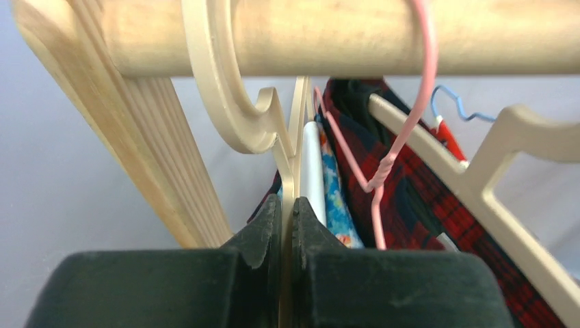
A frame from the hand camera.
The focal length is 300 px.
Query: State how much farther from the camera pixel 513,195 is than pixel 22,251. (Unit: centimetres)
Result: 12.7 centimetres.
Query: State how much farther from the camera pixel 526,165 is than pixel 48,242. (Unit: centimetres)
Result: 6.0 centimetres.
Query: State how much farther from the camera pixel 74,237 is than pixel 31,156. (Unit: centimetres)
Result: 6.7 centimetres.
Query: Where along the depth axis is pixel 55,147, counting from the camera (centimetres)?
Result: 34.0 centimetres.
